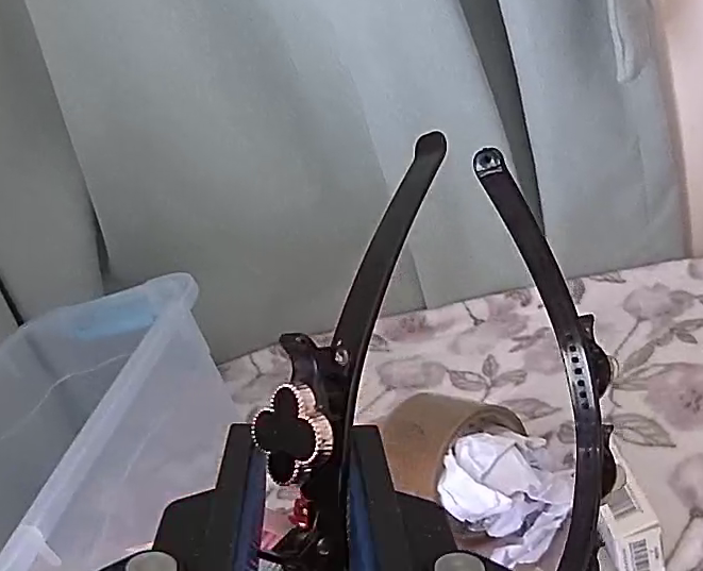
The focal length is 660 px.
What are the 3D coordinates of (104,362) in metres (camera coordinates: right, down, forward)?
(-0.214, 0.068, 0.541)

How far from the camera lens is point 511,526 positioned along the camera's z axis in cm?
33.0

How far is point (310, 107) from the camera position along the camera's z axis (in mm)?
495

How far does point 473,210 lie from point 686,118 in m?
0.200

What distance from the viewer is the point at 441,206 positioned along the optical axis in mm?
518

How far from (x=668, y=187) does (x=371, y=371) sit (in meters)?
0.302

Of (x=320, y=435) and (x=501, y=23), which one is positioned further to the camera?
(x=501, y=23)

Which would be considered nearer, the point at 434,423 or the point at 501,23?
the point at 434,423

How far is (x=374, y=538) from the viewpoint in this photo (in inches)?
3.33

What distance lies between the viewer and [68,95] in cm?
47.3

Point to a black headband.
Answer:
[585, 392]

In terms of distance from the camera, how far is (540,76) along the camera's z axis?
44.0 centimetres

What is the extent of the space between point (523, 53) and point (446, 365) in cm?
25.6

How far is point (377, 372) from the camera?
1.859 feet

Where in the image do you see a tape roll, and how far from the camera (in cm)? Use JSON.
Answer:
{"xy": [432, 435], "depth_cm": 35.4}

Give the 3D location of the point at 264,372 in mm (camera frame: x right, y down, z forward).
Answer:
(-84, 85, 625)

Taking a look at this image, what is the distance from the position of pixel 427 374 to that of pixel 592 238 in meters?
0.182

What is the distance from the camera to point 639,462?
37.4 centimetres

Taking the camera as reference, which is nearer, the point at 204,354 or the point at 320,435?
the point at 320,435
